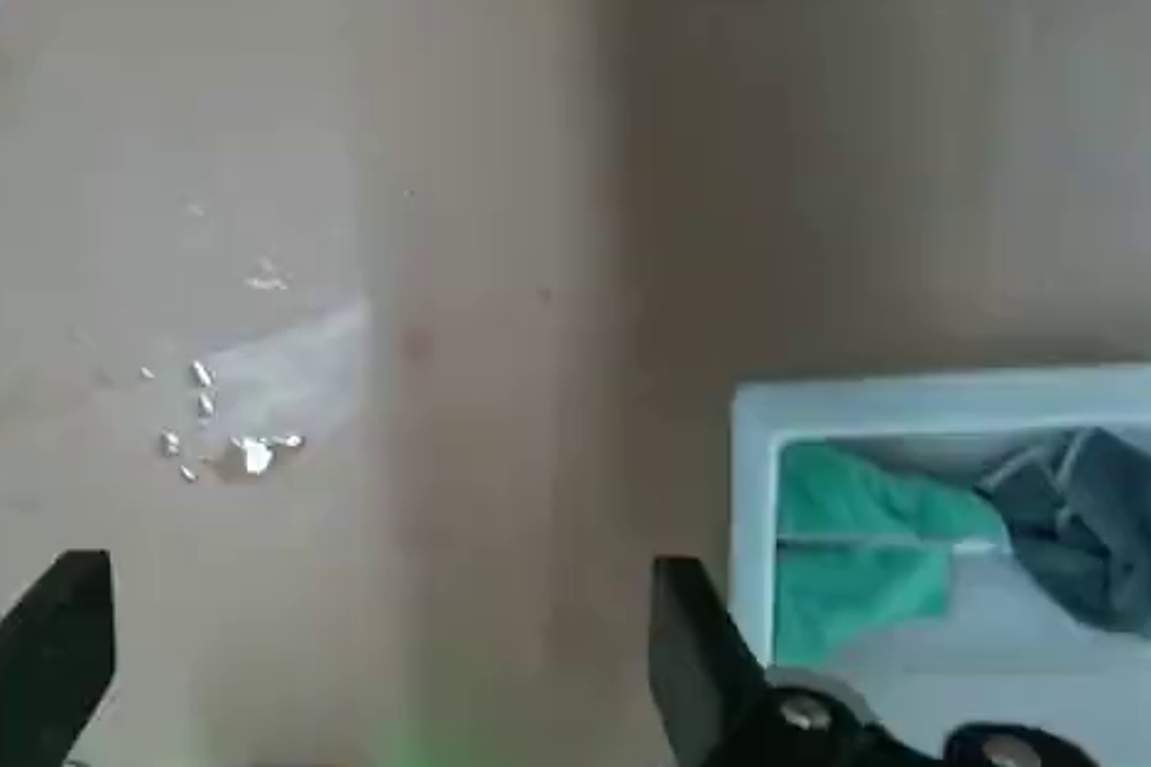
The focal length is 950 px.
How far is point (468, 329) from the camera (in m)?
0.604
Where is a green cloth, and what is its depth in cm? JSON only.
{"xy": [865, 532], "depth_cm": 57.1}
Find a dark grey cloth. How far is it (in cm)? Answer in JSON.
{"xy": [1110, 530], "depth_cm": 60.0}
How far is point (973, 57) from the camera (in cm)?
55.8
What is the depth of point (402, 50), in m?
0.559
